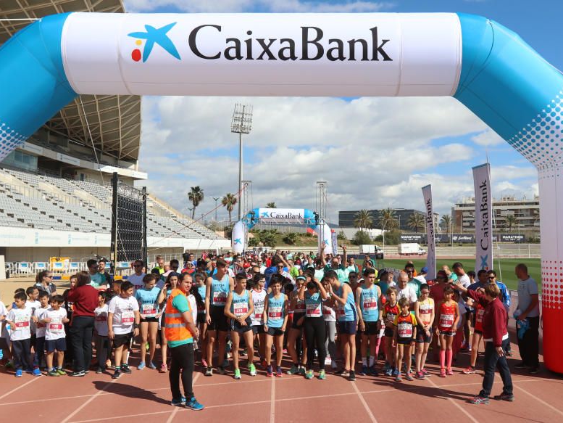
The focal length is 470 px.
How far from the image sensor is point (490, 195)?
9033 millimetres

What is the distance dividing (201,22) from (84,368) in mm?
5336

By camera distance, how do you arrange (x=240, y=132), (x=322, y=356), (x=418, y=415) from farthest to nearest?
(x=240, y=132) > (x=322, y=356) > (x=418, y=415)

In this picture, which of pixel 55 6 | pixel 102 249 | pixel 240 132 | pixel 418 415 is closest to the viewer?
pixel 418 415

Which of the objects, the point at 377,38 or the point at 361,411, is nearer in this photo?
the point at 361,411

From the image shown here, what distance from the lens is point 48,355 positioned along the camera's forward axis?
6.87 m

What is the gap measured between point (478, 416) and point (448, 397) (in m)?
0.62

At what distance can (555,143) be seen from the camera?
6.46 m

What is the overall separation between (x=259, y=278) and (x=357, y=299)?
154cm

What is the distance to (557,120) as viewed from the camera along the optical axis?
20.9 ft

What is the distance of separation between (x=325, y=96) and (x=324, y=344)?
3.75 metres

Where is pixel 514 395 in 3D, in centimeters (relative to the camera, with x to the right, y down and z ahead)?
(291, 230, 577)

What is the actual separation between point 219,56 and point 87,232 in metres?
25.6

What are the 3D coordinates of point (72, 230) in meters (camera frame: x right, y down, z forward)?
(-12.89, 1.16, 29.00)

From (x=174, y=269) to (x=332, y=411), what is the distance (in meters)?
4.85

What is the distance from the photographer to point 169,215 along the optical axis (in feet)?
166

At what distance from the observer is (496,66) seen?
6.50m

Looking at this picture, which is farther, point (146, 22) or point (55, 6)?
point (55, 6)

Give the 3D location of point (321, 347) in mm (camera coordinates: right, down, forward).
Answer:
(574, 1959, 6692)

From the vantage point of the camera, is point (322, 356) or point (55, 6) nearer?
point (322, 356)

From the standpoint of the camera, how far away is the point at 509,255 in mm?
51812

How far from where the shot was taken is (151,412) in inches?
207

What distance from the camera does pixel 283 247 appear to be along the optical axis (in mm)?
73758
